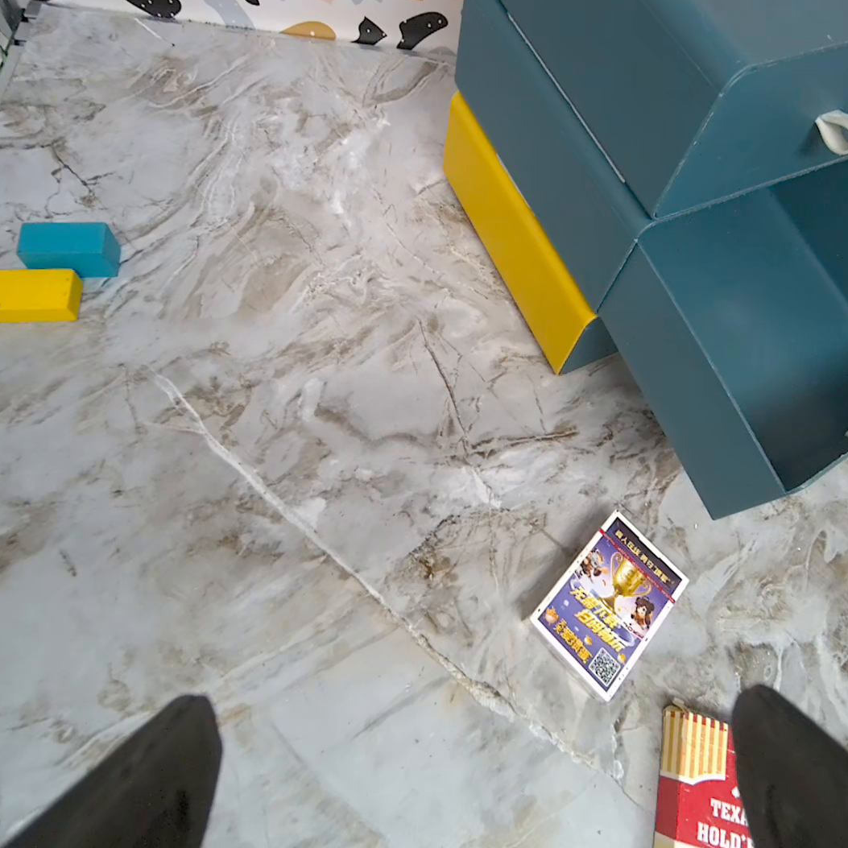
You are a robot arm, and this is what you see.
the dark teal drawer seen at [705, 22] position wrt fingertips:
89 millimetres to the right, 118 millimetres up, 186 millimetres forward
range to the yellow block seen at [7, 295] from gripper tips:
398 millimetres
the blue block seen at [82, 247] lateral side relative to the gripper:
Left
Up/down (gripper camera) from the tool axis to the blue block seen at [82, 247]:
Up
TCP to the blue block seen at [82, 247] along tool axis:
293 millimetres
